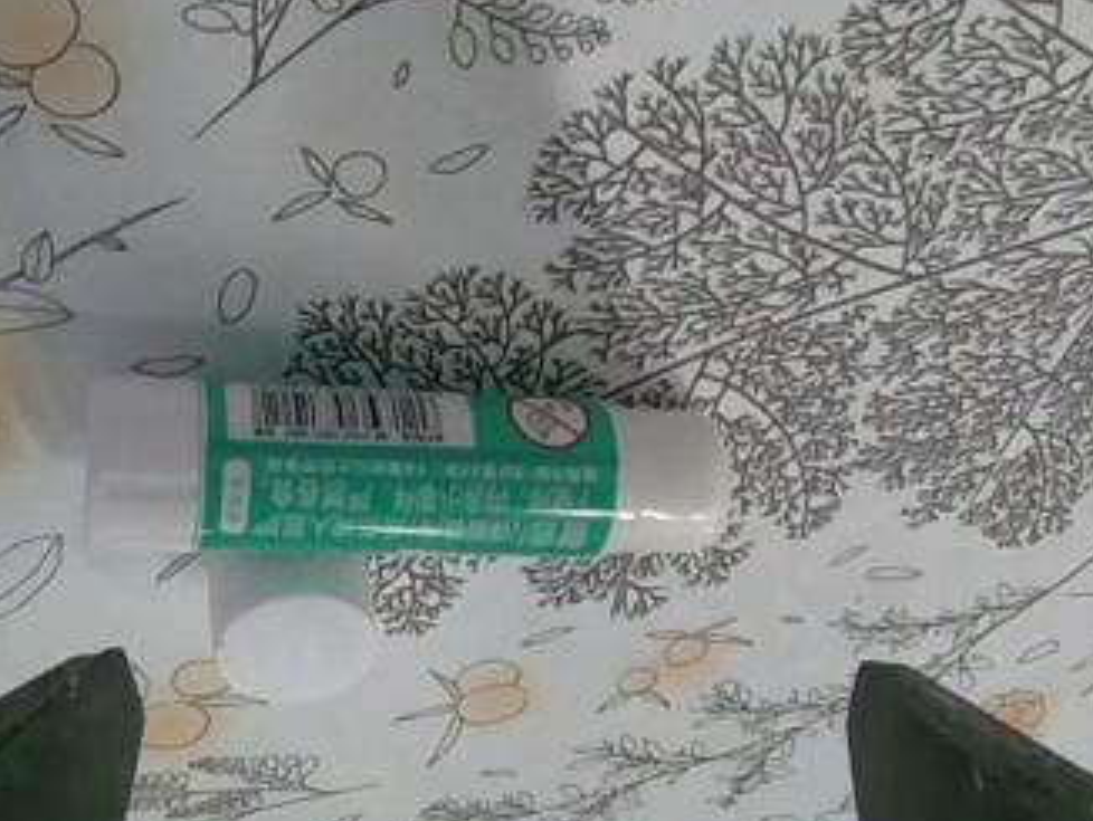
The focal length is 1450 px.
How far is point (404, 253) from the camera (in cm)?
16.2
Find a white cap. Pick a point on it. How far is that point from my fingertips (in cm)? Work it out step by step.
Where the fingertips would meet: at (481, 693), depth ≈ 14.9 cm
White cap: at (293, 628), depth ≈ 17.0 cm
Forward = object depth − fingertip depth = 17.0 − 14.9 = 2.1 cm
Right of the fingertips ≈ -2.2 cm
Down from the fingertips ≈ -0.5 cm
Straight-line distance = √(forward² + right² + down²) = √(2.1² + (-2.2)² + (-0.5)²) = 3.1 cm
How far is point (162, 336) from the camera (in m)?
0.163
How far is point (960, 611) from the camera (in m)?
0.226
